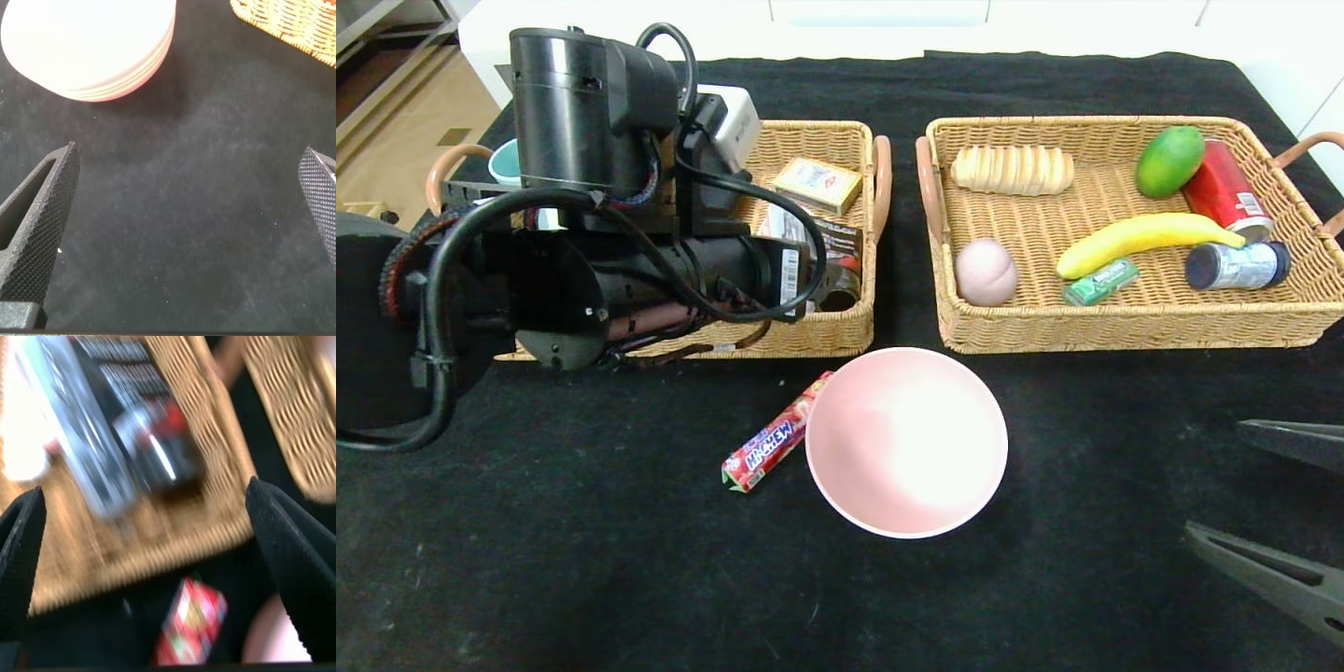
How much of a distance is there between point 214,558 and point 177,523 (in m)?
0.039

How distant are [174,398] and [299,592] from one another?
163 millimetres

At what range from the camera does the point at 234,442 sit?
184mm

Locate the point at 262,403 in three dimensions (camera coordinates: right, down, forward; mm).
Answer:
(78, -85, 268)

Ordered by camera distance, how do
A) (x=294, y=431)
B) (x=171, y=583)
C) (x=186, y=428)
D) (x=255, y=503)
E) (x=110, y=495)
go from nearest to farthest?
(x=255, y=503), (x=110, y=495), (x=186, y=428), (x=171, y=583), (x=294, y=431)

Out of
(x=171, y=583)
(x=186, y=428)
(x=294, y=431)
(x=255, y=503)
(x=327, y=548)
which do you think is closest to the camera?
(x=327, y=548)

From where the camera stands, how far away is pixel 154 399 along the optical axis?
0.197 meters

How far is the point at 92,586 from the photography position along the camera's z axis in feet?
0.500

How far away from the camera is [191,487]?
23.3 cm

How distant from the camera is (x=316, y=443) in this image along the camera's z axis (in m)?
0.231

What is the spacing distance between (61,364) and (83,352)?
0.019 metres

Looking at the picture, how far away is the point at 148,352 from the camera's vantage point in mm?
234

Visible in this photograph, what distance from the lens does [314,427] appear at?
228 millimetres

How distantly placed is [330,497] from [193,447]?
0.135 m

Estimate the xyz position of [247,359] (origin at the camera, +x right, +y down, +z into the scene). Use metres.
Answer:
(0.066, -0.123, 0.269)

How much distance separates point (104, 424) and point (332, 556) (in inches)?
5.66

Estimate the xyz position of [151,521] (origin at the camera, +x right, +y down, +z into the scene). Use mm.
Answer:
(-13, 13, 225)

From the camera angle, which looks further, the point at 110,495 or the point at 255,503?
the point at 110,495

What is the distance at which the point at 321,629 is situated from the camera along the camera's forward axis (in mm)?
83

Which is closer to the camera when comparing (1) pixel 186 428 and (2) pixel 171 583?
(1) pixel 186 428

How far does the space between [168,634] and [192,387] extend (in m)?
0.165

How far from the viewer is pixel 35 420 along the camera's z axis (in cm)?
19.2

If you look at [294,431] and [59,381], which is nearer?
[59,381]
